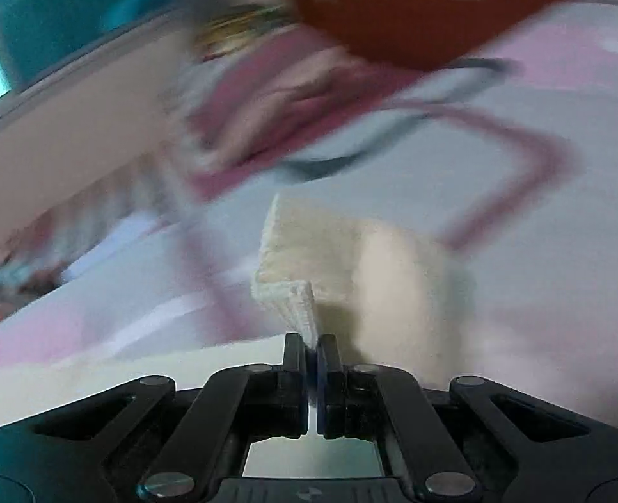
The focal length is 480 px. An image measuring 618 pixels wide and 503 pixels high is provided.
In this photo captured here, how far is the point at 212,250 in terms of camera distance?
376 millimetres

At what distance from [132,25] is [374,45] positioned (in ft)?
3.286

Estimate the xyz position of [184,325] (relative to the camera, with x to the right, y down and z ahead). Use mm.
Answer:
(-83, 49, 309)

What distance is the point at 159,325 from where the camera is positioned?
0.317 meters

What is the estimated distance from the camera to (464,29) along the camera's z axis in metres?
1.011

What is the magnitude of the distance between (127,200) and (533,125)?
4.281ft

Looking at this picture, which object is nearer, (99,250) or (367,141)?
(367,141)

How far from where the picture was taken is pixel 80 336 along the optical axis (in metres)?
0.341

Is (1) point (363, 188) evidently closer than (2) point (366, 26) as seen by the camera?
Yes

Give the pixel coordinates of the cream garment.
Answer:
(298, 293)

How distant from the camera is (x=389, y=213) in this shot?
32.0cm

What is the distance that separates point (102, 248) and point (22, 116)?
0.982 metres

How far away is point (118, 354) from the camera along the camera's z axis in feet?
1.000

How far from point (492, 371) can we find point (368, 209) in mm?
169

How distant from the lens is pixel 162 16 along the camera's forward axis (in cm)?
168.9

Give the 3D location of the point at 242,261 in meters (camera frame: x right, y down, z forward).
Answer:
(-0.048, 0.008, 0.345)

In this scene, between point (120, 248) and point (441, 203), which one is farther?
point (120, 248)

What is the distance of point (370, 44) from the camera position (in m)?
1.422
